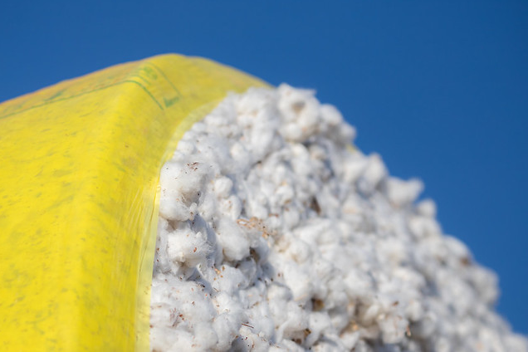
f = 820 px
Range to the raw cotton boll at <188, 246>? 1.30 m
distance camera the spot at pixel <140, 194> 1.33 m
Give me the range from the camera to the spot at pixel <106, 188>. 1.29 m
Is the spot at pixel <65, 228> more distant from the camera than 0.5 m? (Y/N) Y
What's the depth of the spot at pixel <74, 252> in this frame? 1.19 m
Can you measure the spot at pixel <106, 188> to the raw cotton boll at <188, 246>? 0.16 m
